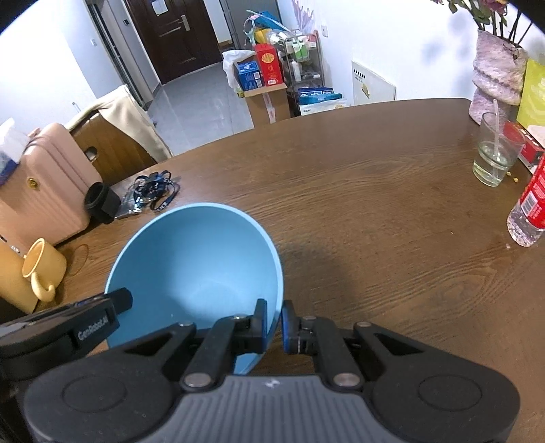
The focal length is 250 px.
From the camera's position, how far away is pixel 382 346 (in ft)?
0.234

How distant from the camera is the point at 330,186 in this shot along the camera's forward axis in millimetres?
369

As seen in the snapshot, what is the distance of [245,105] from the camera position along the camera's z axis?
7.488ft

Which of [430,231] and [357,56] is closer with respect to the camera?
[430,231]

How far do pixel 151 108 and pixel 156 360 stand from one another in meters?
4.023

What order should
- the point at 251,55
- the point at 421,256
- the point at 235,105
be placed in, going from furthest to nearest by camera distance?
the point at 235,105
the point at 251,55
the point at 421,256

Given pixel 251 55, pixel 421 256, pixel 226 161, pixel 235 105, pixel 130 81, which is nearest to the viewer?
pixel 421 256

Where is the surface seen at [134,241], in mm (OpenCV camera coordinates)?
(-110, -3, 179)

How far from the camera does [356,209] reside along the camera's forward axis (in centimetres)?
33.7

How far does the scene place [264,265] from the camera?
0.586 feet

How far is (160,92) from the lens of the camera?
3.451 meters

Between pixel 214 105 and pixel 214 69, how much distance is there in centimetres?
175.7

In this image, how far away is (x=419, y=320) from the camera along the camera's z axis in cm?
23.9

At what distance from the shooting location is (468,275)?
0.816 ft

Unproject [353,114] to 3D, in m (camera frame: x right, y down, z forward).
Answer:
(0.169, -0.281, 0.472)

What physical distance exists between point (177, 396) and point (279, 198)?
1.130 ft

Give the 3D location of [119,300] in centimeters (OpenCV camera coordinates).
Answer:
(-11.4, 4.0, 15.8)

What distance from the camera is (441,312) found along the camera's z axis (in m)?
0.237

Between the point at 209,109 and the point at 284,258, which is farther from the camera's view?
the point at 209,109

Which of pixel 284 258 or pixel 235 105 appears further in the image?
pixel 235 105

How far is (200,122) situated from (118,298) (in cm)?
258.2

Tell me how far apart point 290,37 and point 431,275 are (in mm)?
1871

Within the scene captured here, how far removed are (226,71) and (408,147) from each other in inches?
75.89
